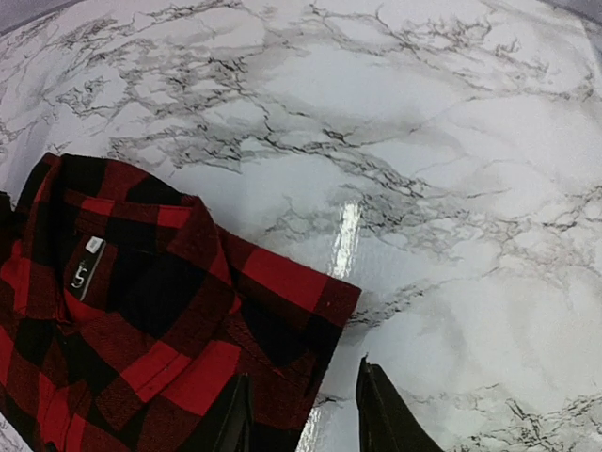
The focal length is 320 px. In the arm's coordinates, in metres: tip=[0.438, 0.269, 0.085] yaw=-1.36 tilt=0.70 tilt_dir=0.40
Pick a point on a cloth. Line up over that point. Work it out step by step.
Cloth: pixel (126, 331)
Where the gripper would land: (312, 359)
Error right in the image: about -0.085 m
Error up in the image: about 0.011 m
Image right, in the arm's axes = (cos(yaw), sin(yaw)) = (cos(-1.36), sin(-1.36)) = (0.209, -0.978)
Image up, in the arm's axes = (-sin(yaw), cos(yaw)) = (0.978, 0.209)
Move = error right * image right + error up * image up = -0.085 * (0.209, -0.978) + 0.011 * (0.978, 0.209) = (-0.007, 0.085) m
New position = tip + move = (0.438, 0.269) + (-0.007, 0.085) = (0.431, 0.354) m
Distance to move = sqrt((-0.007)^2 + 0.085^2) = 0.085 m
Lined up before the move (within 0.02 m)? 0.085 >= 0.02, so no
